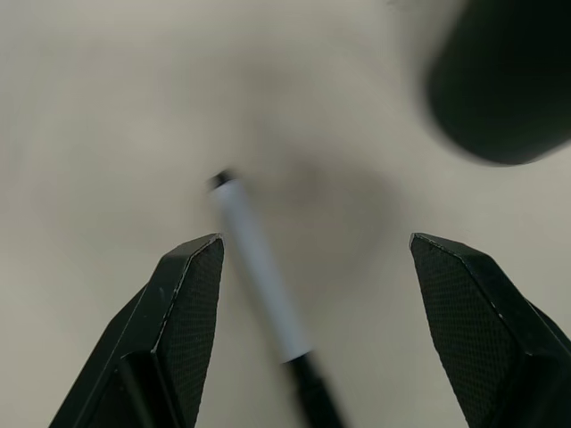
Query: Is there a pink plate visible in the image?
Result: No, there is not.
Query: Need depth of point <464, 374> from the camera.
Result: Approximately 7.3 cm
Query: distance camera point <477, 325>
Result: Approximately 6.8 cm
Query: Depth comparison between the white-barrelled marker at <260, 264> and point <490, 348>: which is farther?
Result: The white-barrelled marker at <260, 264>
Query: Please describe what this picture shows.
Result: The picture is a blurry view between two black gripper fingers of a slender, pen-like object with a pale barrel and black ends lying on a light surface, with part of a dark, rounded object at the upper right.
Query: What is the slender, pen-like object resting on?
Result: It is resting on a plain, light-coloured surface.
